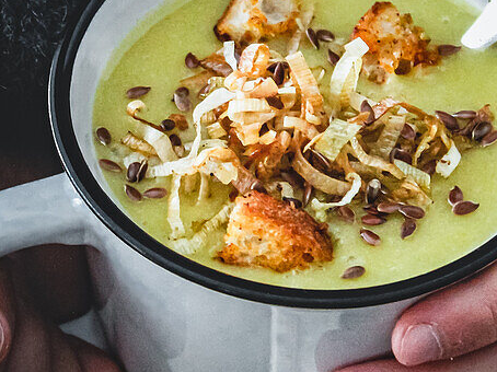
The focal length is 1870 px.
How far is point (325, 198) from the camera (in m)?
0.37
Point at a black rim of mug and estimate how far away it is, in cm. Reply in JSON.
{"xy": [277, 291], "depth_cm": 33.4}
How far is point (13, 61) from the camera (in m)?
0.45
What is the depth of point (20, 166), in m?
0.46
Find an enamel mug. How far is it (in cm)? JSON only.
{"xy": [227, 322], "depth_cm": 34.7}
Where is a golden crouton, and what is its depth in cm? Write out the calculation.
Position in the image: (273, 235)
Opposite edges: (227, 227), (331, 246)
Span in pixels = √((331 - 227)² + (246 - 227)²) = 106 px
True span ≈ 2.0 cm
Distance = focal length × true span / span in pixels = 1870 × 2.0 / 106 = 35.3 cm
